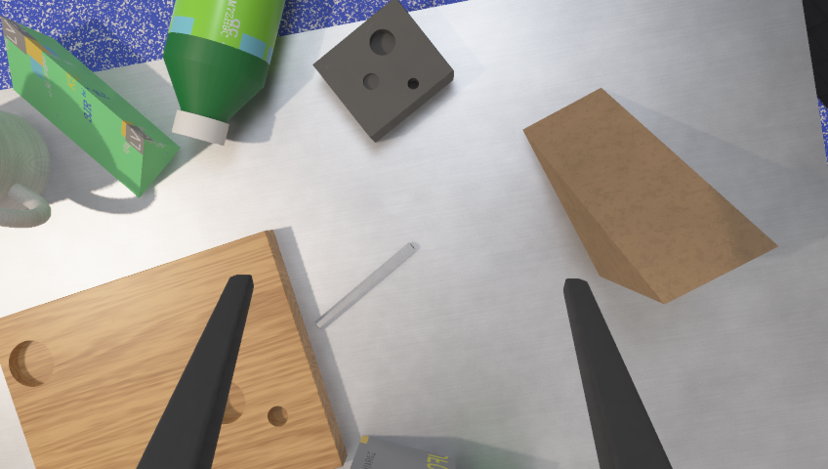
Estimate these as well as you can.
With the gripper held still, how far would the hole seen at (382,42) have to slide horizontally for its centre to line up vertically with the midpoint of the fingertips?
About 11.6 cm.
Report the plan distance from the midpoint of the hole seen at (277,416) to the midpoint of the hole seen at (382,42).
About 23.1 cm.
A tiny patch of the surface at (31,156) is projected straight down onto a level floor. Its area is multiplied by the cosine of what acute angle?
About 90 deg.
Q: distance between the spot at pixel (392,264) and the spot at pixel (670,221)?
About 16.6 cm.
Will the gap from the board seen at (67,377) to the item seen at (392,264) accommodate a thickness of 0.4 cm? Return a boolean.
True
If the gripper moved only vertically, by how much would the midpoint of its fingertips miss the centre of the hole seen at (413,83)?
About 8.9 cm.
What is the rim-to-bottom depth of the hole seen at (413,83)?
About 1.0 cm.
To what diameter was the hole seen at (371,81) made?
About 1.0 cm.
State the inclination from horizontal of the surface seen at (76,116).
About 50 deg.
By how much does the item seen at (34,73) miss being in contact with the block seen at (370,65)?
About 10.0 cm.
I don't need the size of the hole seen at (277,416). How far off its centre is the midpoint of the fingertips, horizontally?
About 14.5 cm.
